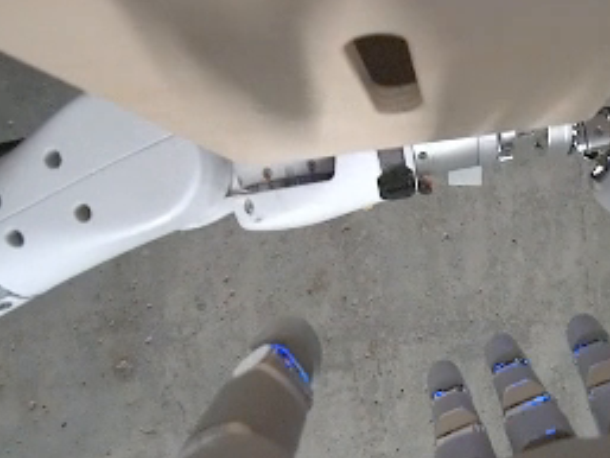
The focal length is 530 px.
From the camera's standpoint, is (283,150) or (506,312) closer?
(283,150)

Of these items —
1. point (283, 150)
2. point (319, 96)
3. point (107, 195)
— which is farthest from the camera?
point (107, 195)

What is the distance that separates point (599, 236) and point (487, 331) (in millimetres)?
239

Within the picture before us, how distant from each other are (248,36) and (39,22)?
0.125 feet

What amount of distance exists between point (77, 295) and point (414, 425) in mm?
476

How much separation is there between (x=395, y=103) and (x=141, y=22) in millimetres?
83

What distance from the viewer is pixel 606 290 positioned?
0.764 metres

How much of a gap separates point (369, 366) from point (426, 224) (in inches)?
8.37

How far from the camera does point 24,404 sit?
0.748 metres

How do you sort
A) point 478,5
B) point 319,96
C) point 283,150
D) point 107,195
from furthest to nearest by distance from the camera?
1. point 107,195
2. point 283,150
3. point 319,96
4. point 478,5

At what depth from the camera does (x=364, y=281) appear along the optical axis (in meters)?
0.768

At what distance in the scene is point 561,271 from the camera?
0.768 metres

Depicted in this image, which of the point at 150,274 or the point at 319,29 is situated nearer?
the point at 319,29

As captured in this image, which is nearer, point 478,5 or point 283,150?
point 478,5

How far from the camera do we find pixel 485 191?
78.3 cm

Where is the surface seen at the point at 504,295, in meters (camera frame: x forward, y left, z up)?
(0.765, -0.307, -0.092)

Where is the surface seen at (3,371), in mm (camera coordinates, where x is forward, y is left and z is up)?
(753, 360, -170)

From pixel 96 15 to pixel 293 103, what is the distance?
2.51 inches

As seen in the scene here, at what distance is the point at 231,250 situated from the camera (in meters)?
0.773

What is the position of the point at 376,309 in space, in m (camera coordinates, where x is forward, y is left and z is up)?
(0.763, -0.106, -0.109)

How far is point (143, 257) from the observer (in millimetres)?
770

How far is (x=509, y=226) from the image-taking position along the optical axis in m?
0.777

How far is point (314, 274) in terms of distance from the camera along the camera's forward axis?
769mm
